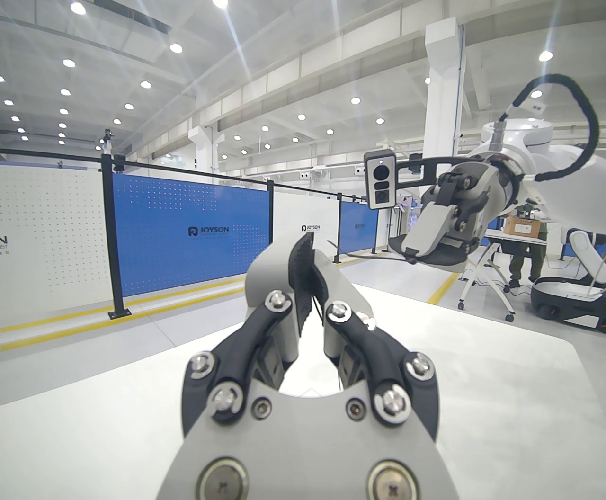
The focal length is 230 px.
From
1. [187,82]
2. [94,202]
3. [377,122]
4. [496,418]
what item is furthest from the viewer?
[377,122]

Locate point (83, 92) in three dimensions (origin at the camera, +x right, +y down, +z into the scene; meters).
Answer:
(-4.239, -2.959, 3.860)

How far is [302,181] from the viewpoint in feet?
17.920

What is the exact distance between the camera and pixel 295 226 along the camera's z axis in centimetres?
284.3

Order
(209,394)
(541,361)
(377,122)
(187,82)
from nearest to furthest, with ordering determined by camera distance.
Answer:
(209,394), (541,361), (187,82), (377,122)

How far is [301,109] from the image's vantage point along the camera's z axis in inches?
191.36

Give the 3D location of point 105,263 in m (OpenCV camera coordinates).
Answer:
(-1.453, 0.098, 1.558)

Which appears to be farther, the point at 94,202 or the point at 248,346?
the point at 94,202

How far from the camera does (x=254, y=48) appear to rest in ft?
11.164

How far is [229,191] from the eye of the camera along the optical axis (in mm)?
2139

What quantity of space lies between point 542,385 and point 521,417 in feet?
0.328

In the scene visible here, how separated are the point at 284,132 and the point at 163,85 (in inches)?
101.04

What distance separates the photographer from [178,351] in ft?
1.249

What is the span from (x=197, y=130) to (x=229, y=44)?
2222mm

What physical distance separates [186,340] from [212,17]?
159.65 inches

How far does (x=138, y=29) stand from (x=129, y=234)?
346.1 cm

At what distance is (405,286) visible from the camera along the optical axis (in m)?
2.518

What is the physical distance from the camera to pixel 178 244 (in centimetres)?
186.8

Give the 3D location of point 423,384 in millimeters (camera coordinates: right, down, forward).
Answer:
(34, 40, 66)

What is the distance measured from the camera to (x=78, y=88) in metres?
3.758

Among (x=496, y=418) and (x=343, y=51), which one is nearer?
(x=496, y=418)

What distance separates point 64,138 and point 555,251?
10337 mm

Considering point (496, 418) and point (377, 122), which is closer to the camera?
point (496, 418)
